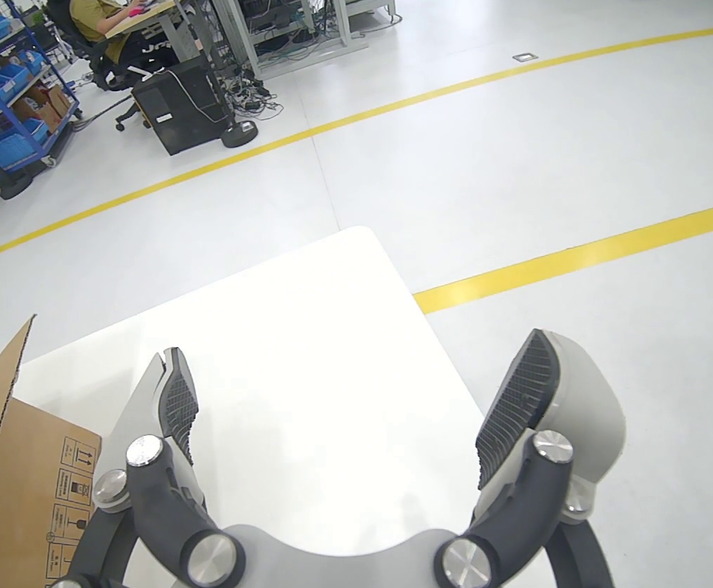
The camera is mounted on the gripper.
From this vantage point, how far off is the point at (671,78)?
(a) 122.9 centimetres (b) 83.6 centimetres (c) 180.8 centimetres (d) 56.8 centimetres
(c) 180.8 centimetres
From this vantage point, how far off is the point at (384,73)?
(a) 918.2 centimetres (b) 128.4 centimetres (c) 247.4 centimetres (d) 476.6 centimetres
(c) 247.4 centimetres
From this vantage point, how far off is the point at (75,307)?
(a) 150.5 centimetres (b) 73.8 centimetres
(a) 150.5 centimetres
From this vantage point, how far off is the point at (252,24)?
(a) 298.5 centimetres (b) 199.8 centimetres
(a) 298.5 centimetres
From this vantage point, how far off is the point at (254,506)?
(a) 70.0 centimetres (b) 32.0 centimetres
(b) 32.0 centimetres
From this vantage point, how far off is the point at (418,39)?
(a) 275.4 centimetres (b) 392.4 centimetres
(a) 275.4 centimetres
